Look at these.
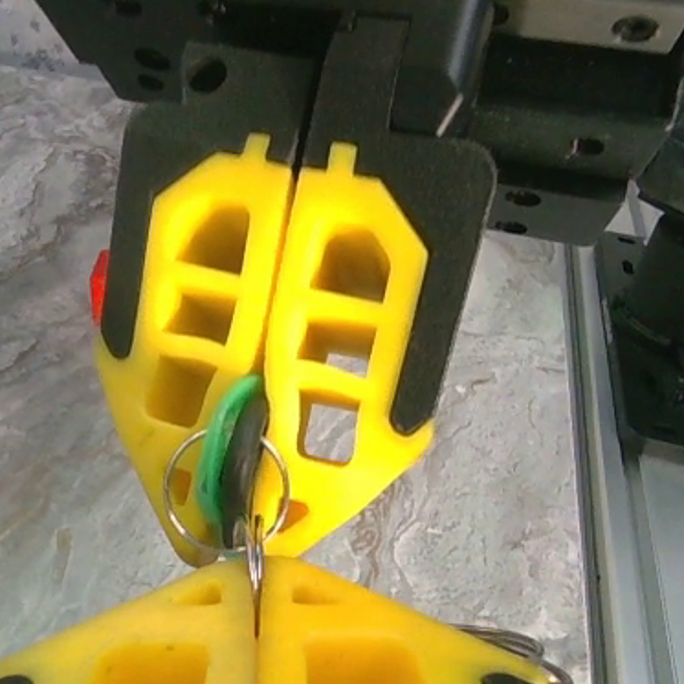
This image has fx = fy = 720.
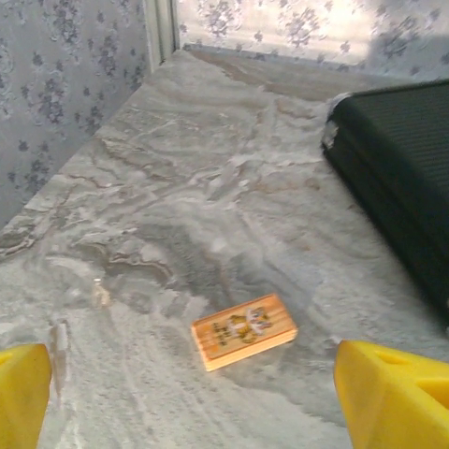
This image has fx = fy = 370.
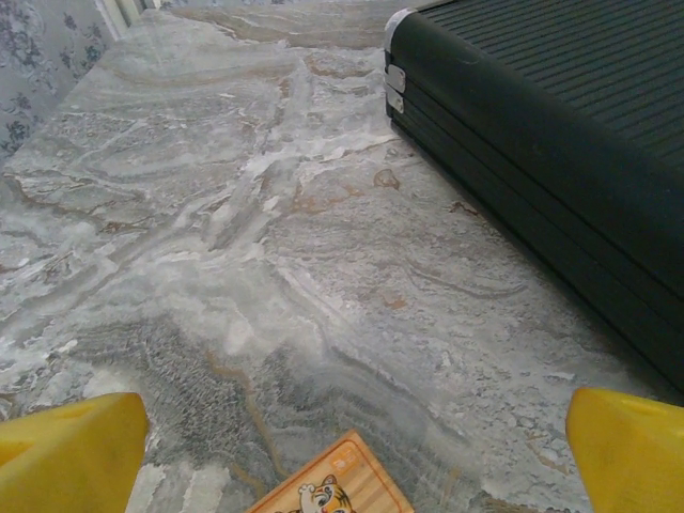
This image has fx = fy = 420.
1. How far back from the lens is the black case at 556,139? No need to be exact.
13 centimetres
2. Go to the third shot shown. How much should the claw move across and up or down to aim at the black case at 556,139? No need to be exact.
7 centimetres to the right; 5 centimetres up
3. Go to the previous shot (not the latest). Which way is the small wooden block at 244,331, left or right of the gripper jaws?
right
